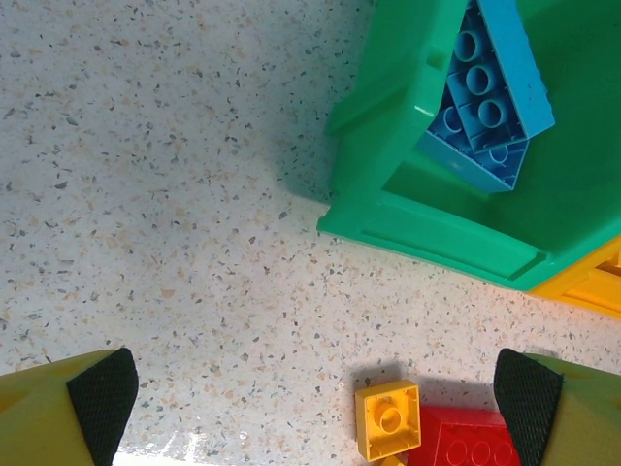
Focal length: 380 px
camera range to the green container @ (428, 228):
163mm
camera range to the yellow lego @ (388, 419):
189mm
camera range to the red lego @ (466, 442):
192mm
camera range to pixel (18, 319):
142mm
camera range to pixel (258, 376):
175mm
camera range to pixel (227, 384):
170mm
